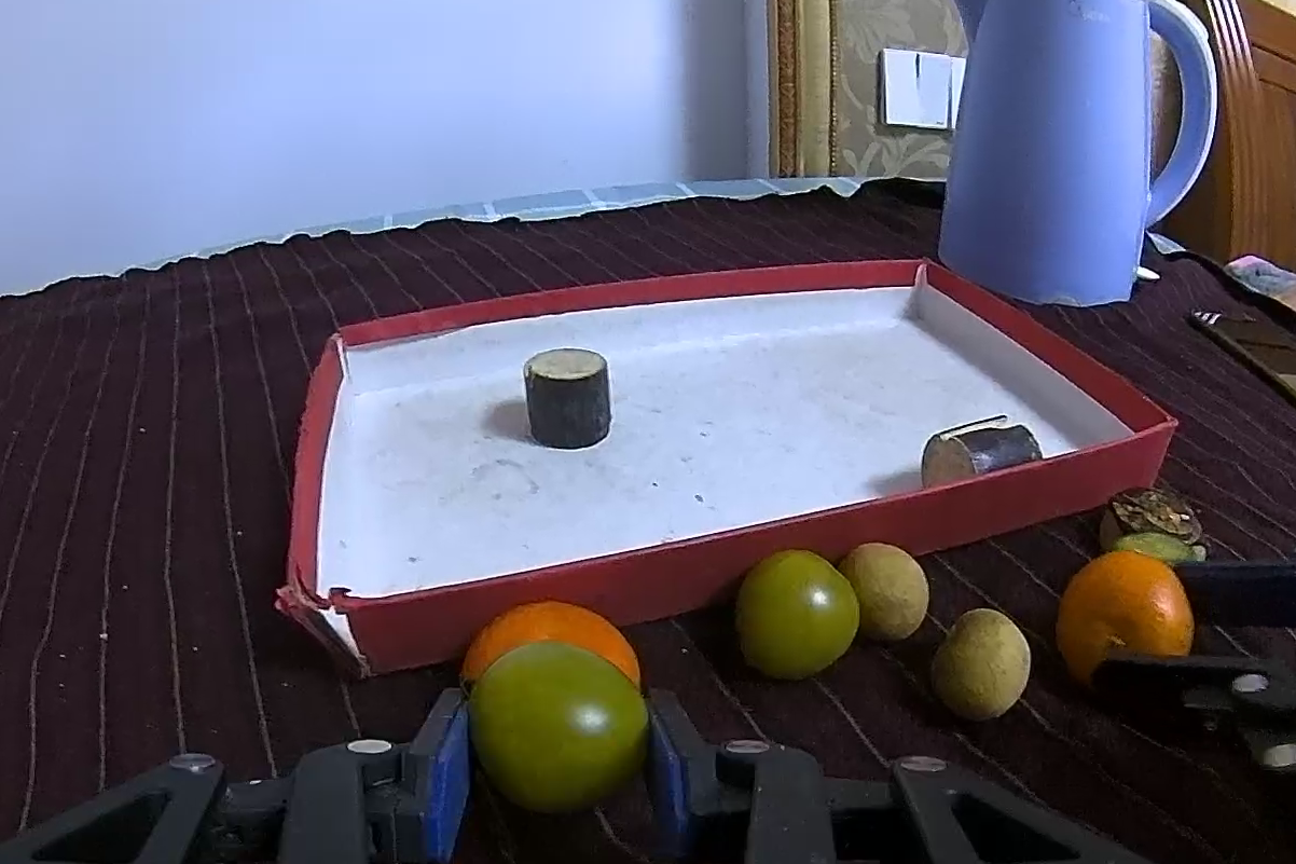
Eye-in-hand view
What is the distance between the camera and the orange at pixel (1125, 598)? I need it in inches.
around 7.0 inches
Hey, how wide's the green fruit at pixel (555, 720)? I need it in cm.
around 2.9 centimeters
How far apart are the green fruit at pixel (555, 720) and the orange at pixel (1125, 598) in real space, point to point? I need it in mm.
around 161 millimeters
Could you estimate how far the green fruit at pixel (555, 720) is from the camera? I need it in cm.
around 12.8 centimeters
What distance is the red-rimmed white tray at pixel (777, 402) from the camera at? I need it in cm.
around 33.3 centimeters
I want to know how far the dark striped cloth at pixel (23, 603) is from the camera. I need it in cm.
around 25.3 centimeters
